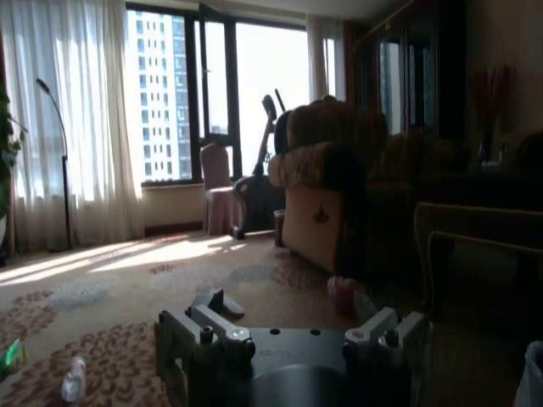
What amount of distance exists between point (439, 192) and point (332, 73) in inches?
144.67

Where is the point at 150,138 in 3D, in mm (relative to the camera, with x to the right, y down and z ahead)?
(-1685, -686, 3688)

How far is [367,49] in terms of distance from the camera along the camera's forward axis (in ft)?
13.481

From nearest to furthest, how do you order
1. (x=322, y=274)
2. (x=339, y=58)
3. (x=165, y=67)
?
(x=322, y=274) < (x=165, y=67) < (x=339, y=58)

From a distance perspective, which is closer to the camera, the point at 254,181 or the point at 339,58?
the point at 254,181

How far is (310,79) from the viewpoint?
174.36 inches

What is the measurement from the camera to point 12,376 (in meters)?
1.045

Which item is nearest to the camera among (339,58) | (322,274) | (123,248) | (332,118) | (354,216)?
(354,216)

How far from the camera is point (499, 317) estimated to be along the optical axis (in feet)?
4.067

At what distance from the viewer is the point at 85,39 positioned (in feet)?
10.755

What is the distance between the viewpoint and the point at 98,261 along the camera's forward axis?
2.535 metres

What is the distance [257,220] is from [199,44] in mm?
2117

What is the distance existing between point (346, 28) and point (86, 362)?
4607 millimetres

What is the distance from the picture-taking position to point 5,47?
2.993 metres

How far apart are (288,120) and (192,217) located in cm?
213.7

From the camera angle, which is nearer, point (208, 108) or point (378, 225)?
point (378, 225)

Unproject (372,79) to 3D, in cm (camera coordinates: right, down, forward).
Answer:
(146.5, -145.0, 417.1)

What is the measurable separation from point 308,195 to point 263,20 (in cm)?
303.9

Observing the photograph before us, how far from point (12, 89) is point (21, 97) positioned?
8.9 centimetres

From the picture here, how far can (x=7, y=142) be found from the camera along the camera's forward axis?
2.665 metres

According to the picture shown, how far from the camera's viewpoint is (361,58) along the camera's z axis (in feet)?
14.099

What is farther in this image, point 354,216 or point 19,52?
point 19,52

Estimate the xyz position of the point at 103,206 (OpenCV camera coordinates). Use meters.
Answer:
(-2.110, -0.002, 3.356)
